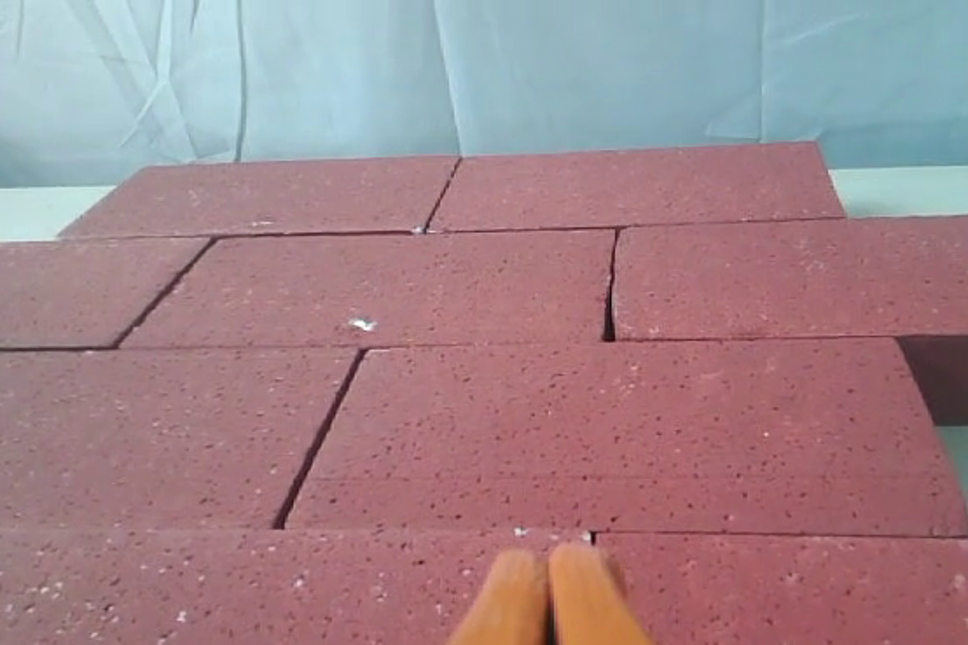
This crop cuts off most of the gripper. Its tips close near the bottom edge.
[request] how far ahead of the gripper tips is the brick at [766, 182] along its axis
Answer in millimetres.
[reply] Roughly 421 mm.
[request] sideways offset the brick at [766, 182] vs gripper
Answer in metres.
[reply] 0.130 m to the right.
